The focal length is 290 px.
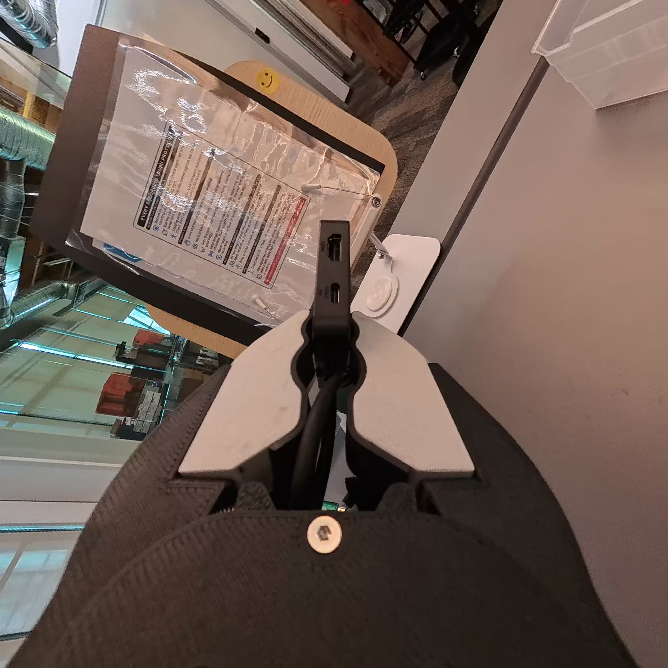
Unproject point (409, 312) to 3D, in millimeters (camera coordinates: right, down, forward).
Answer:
(119, -34, 449)

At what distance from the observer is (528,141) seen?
14.16 inches

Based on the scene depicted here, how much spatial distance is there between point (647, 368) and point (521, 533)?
0.25m

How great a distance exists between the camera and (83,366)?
4.42m

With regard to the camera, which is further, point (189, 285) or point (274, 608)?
point (189, 285)

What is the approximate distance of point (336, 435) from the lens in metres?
0.50

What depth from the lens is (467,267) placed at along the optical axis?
14.89 inches

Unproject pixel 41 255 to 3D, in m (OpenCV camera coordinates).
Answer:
(-4.450, -1.199, 4.393)

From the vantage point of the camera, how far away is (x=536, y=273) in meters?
0.30

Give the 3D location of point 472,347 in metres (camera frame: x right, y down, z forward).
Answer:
(0.163, 0.016, 0.336)

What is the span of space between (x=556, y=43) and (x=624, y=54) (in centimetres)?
5.8

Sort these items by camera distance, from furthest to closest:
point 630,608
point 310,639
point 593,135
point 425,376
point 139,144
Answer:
point 139,144, point 593,135, point 630,608, point 425,376, point 310,639

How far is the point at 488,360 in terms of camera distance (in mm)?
315

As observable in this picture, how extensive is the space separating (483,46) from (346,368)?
0.69 meters

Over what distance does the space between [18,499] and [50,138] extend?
3.82m

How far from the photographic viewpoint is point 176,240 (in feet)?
1.17

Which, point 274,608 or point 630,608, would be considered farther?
point 630,608

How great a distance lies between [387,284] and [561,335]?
27.3 centimetres

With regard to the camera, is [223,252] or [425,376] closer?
[425,376]

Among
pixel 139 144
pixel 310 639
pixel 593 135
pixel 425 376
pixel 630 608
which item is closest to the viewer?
pixel 310 639

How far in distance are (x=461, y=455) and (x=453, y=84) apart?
95.97 inches

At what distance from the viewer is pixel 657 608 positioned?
0.578 feet

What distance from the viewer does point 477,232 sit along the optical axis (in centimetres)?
38.3
